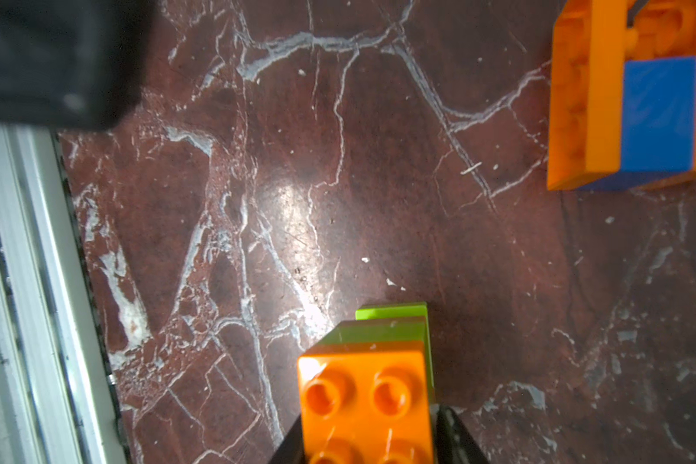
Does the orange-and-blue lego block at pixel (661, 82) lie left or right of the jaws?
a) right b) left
a
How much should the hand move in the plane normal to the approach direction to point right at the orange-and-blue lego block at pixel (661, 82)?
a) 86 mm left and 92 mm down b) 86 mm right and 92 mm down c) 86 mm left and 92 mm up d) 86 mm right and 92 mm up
d
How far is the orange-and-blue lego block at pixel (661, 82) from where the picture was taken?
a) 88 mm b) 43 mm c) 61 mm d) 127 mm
a
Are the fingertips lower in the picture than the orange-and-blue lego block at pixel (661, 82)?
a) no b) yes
b
